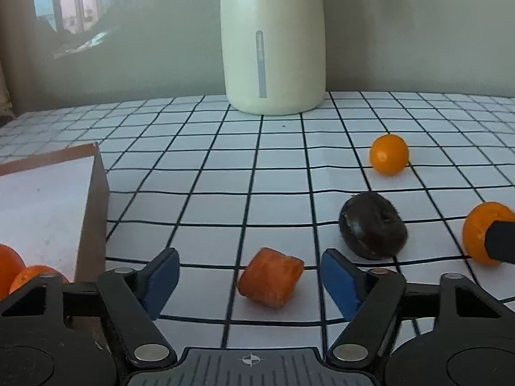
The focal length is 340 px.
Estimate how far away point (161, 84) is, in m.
0.548
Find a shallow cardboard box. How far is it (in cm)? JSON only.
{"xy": [89, 223], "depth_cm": 17.5}
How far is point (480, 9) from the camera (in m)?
0.426
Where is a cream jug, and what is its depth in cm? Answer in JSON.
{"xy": [274, 10], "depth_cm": 35.3}
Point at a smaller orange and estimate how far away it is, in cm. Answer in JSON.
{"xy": [389, 154], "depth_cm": 25.9}
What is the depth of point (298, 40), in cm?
37.2
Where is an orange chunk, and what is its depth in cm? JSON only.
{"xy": [271, 282], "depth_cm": 15.5}
